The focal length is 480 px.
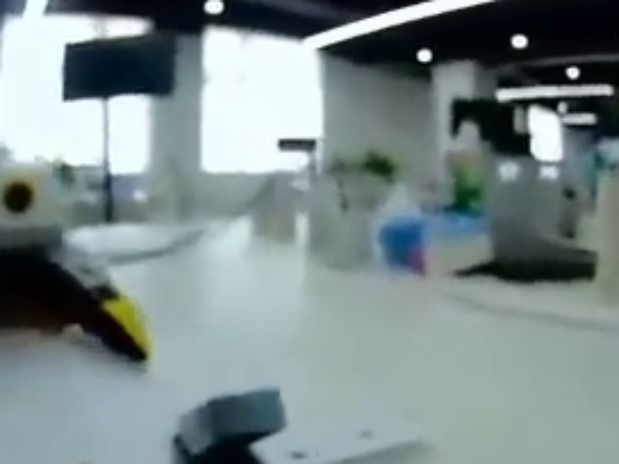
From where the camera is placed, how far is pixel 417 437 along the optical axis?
203 millimetres

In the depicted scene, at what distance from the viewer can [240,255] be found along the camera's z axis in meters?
0.68

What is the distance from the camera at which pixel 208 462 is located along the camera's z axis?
4.97 inches

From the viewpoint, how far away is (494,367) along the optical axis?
0.937ft

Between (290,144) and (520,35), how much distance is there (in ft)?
17.58

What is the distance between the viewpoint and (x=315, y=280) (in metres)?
0.53

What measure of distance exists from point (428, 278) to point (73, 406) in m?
0.42

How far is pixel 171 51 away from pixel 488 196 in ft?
5.86

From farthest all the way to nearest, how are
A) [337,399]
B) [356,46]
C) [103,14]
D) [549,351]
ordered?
[356,46] > [103,14] > [549,351] > [337,399]

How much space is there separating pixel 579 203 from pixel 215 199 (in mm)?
3360

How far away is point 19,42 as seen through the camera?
12.289ft

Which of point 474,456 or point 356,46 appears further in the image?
point 356,46

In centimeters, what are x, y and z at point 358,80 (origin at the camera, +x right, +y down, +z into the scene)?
(64.0, -186.6, 578.8)

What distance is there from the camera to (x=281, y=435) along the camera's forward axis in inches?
7.95

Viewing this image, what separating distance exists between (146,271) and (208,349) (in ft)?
0.94

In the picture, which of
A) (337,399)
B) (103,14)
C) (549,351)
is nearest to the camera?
(337,399)

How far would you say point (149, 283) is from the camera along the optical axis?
50.1 cm

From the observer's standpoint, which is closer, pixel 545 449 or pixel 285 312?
pixel 545 449

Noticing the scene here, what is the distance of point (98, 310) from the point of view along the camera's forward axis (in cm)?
27.7

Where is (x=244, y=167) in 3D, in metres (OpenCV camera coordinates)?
(-0.668, -0.686, 5.034)

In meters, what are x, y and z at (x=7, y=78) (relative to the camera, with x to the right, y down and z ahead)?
(-2.724, -1.505, 3.711)

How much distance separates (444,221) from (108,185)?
1.90 meters

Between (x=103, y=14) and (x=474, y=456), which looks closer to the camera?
(x=474, y=456)
